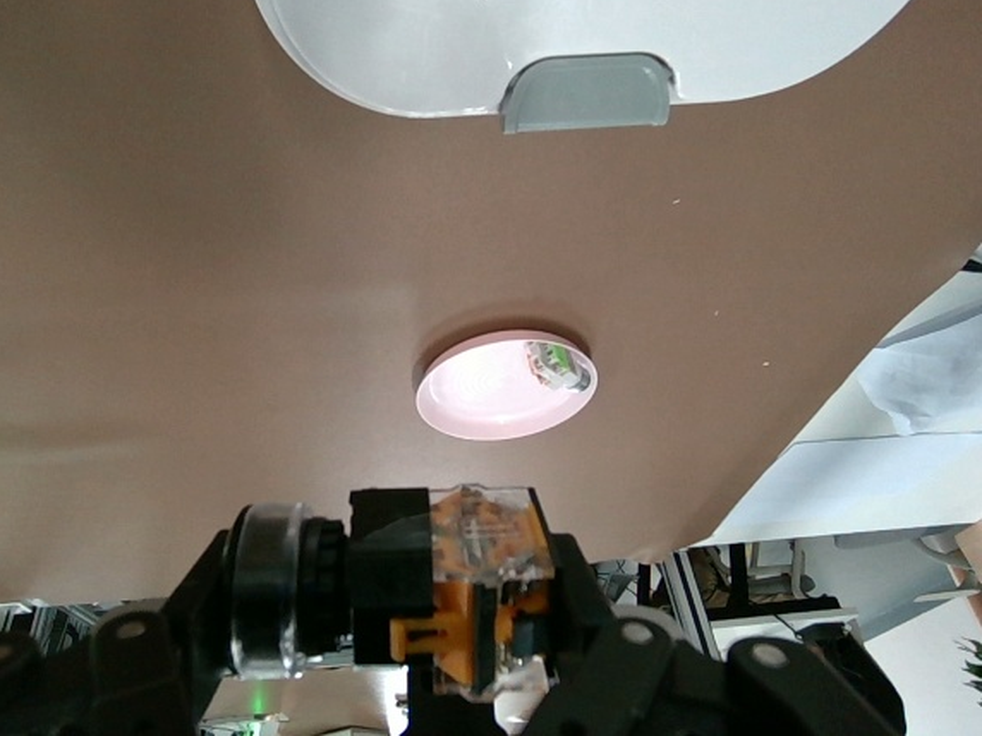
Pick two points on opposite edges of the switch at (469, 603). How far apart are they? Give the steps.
Real size ≈ 4.2 cm
Edges: (463, 695), (479, 486)
Apparent size = √((479 − 463)² + (695 − 486)²) = 210 px
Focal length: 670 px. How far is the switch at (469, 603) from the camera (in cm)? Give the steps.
Depth = focal length × real size ÷ apparent size = 670 × 4.2 ÷ 210 = 13.4 cm
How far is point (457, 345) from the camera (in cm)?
62.1
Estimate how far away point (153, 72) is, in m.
0.39
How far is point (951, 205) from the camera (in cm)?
53.7
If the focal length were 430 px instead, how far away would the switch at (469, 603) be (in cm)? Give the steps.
Depth = focal length × real size ÷ apparent size = 430 × 4.2 ÷ 210 = 8.6 cm
